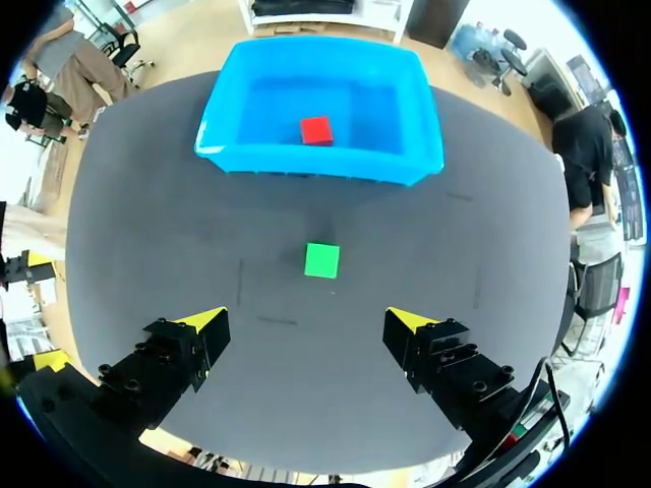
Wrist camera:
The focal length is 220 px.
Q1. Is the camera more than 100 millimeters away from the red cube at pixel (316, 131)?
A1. yes

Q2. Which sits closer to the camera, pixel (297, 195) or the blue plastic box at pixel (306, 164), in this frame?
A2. blue plastic box at pixel (306, 164)

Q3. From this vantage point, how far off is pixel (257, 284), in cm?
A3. 22.6

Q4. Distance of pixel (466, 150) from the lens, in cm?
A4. 23.0

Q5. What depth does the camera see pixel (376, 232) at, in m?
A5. 0.226

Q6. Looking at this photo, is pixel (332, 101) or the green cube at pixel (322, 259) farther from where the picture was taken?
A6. pixel (332, 101)

